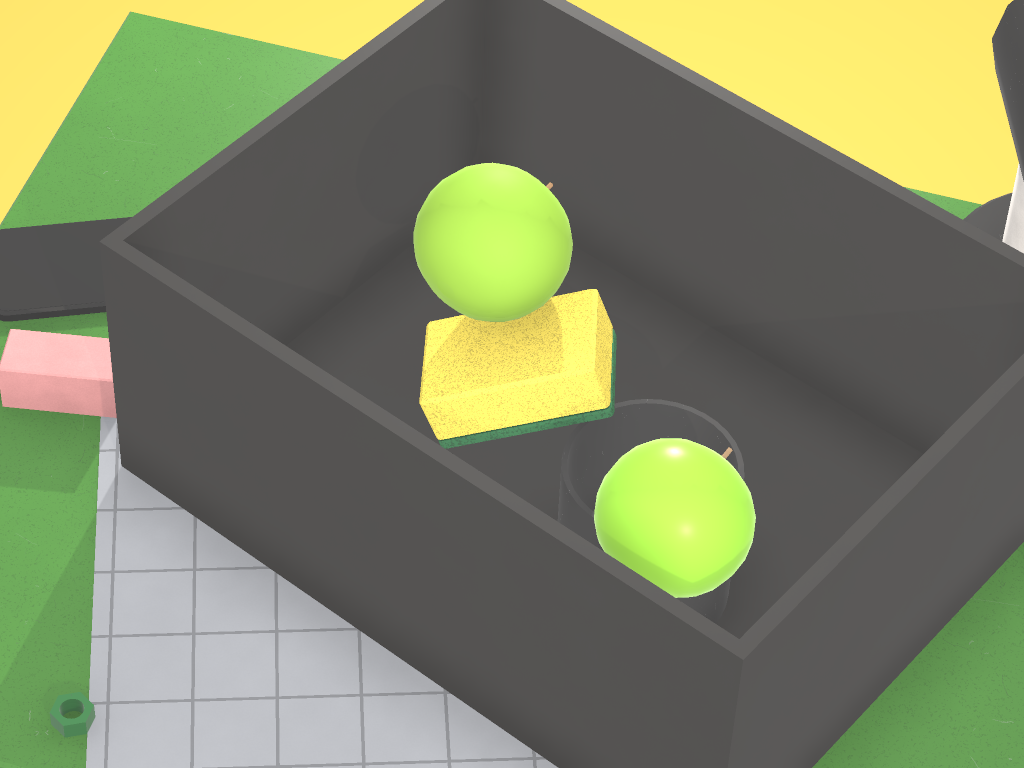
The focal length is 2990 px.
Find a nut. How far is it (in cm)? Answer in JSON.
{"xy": [68, 706], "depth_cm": 150.1}
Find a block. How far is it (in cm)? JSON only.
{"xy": [57, 373], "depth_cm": 161.9}
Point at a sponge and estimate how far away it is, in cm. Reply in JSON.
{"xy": [519, 371], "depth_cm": 150.6}
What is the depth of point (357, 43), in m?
2.83
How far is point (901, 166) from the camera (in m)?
2.74
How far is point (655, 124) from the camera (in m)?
1.63
